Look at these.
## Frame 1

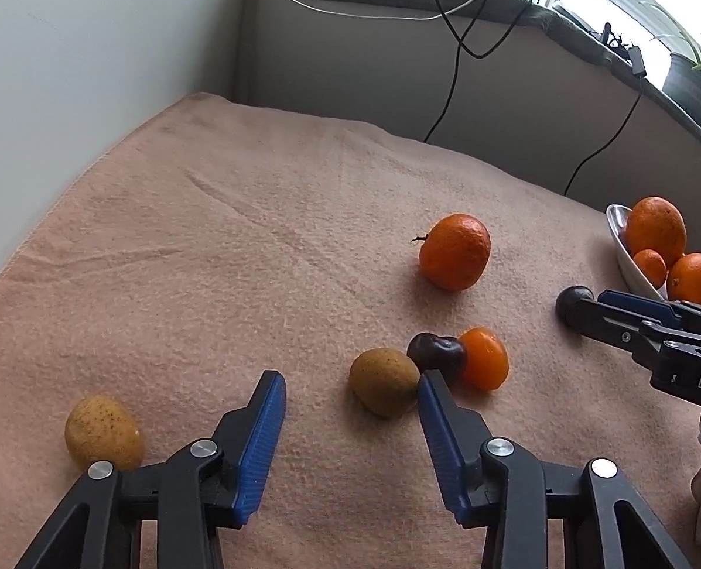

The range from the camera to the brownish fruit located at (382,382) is 0.121 m.
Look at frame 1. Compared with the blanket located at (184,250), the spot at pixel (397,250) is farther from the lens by 0.037 m.
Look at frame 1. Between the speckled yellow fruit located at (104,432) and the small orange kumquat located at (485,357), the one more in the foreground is the speckled yellow fruit.
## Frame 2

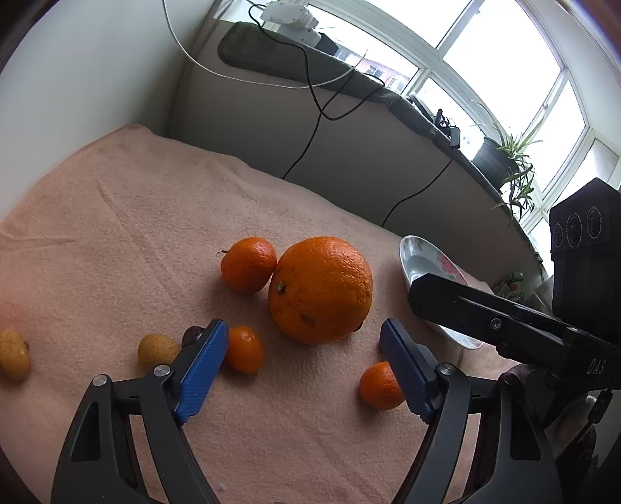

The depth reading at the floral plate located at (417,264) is 0.307 m.
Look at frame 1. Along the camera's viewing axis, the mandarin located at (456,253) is 0.168 m out.
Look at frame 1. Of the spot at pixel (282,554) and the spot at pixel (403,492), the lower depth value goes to the spot at pixel (282,554).
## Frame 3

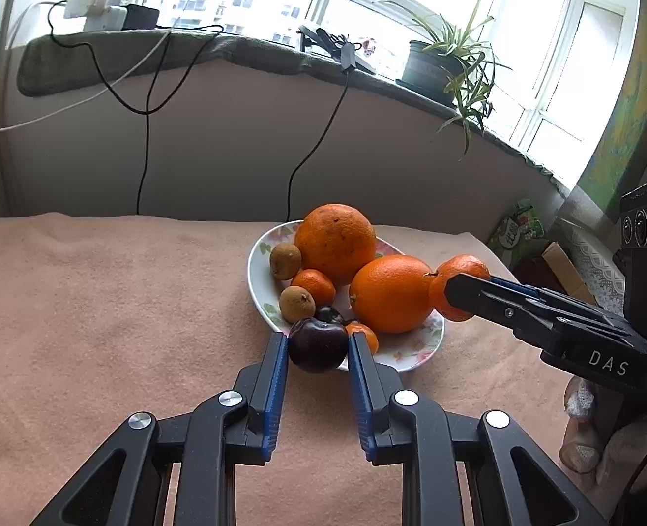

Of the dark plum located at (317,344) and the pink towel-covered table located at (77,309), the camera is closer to the dark plum.
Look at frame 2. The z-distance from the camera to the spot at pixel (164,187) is 0.191 m.
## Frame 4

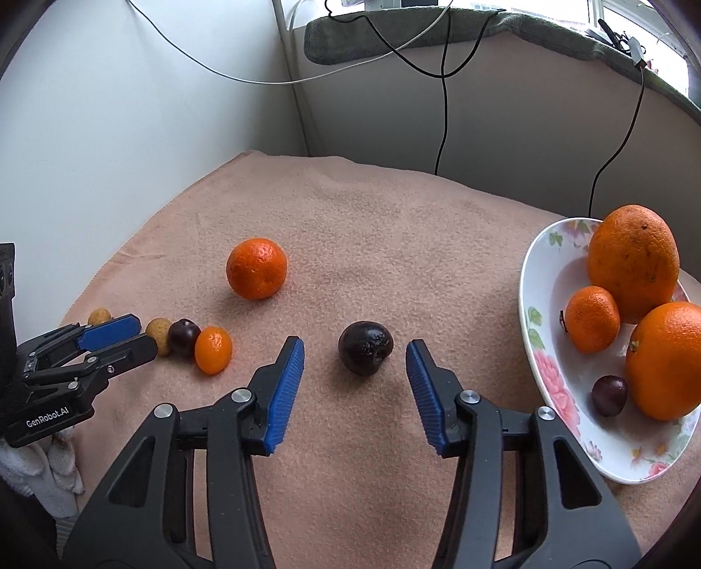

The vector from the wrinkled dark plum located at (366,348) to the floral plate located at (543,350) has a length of 0.085 m.
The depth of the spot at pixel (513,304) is 0.142 m.
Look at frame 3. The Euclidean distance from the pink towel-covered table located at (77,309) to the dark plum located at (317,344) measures 0.192 m.
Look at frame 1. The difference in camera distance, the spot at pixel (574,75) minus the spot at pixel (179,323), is 0.216 m.
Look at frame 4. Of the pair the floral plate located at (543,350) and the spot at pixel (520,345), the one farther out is the spot at pixel (520,345).
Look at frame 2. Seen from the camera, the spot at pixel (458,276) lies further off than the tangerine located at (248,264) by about 0.172 m.
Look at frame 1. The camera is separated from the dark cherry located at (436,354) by 0.135 m.
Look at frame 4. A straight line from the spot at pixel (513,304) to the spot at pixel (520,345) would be 0.028 m long.
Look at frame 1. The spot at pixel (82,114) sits 0.149 m from the camera.
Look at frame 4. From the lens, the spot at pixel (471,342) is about 0.132 m away.
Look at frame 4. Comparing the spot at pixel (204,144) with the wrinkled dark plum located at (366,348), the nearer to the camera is the wrinkled dark plum located at (366,348).
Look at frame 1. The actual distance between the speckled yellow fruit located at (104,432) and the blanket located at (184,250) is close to 0.101 m.
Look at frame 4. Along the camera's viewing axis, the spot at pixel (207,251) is 0.217 m out.
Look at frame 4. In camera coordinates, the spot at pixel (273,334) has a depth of 0.156 m.
